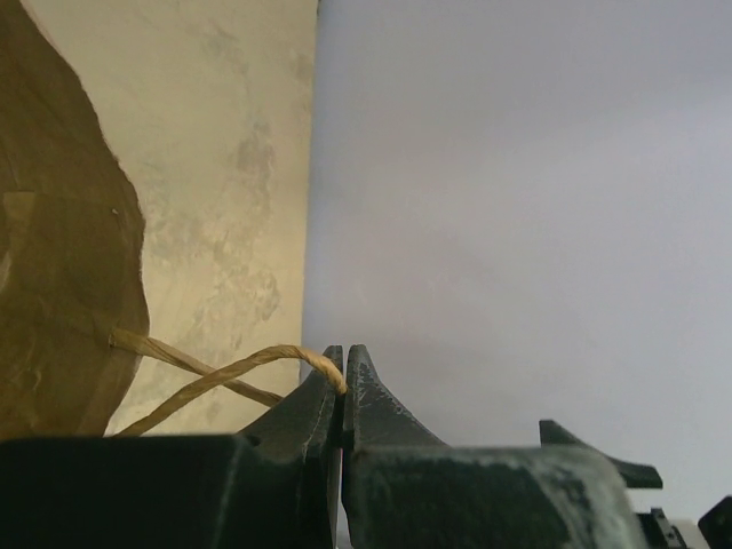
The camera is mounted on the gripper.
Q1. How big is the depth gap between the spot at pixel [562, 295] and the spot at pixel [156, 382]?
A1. 16.3 cm

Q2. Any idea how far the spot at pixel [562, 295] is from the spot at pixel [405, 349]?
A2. 27.0 cm

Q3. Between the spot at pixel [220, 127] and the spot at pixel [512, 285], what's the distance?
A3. 47.5 cm

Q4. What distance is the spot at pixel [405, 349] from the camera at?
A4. 77.3 cm

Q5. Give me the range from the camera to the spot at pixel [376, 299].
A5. 78.2 cm

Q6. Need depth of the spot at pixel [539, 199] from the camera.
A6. 66.6 cm

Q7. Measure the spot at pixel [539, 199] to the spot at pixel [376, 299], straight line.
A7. 31.0 cm

